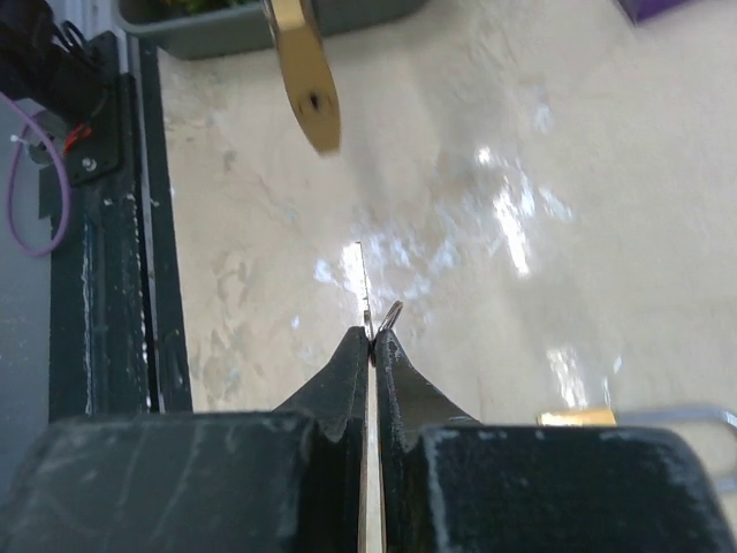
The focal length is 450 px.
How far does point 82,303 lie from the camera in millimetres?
441

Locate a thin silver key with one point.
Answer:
(362, 282)

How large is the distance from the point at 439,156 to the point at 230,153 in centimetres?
20.7

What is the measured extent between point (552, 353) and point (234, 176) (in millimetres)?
321

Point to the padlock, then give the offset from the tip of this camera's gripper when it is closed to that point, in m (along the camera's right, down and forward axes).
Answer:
[304, 75], offset (-0.023, -0.088, 0.003)

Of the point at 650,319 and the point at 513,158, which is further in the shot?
the point at 513,158

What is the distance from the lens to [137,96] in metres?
0.513

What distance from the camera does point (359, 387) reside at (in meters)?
0.094

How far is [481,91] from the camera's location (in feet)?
1.218

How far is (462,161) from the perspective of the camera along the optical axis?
1.182 feet

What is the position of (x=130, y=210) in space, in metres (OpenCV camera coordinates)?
(-0.253, -0.075, 0.460)

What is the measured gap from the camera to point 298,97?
0.527ft

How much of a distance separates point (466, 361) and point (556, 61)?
0.247m

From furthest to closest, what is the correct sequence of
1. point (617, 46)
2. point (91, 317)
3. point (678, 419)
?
point (91, 317)
point (617, 46)
point (678, 419)

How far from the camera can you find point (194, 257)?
0.422 m

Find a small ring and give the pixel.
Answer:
(393,313)

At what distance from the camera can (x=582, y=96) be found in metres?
0.343

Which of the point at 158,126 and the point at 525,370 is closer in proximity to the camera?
the point at 525,370

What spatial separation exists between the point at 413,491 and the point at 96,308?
484 mm

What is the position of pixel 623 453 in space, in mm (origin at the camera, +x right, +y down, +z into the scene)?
(18, 12, 32)
